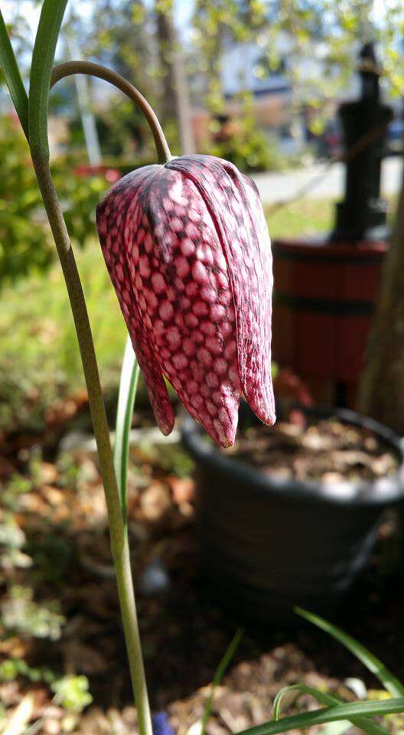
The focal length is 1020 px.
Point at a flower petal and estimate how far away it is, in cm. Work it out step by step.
Position in the image: (187, 298)
Endpoints: (157, 174), (221, 443)
Span in the image = √((221 − 157)² + (443 − 174)²) = 277 px
Physical span ≈ 3.9 cm
Depth = focal length × physical span / span in the image = 1020 × 3.9 / 277 = 14.4 cm
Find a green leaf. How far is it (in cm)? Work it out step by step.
Position in the image: (125, 419)
Endpoints: (125, 524), (129, 338)
Span in the image = √((129 − 125)² + (524 − 338)²) = 186 px
Physical span ≈ 3.0 cm
Depth = focal length × physical span / span in the image = 1020 × 3.0 / 186 = 16.5 cm
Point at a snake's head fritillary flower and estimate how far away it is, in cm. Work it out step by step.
Position in the image: (193, 286)
Endpoints: (168, 162), (226, 445)
Span in the image = √((226 − 168)² + (445 − 162)²) = 289 px
Physical span ≈ 4.1 cm
Depth = focal length × physical span / span in the image = 1020 × 4.1 / 289 = 14.5 cm
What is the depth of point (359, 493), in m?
0.243
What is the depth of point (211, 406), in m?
0.146
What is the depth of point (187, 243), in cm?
14.3
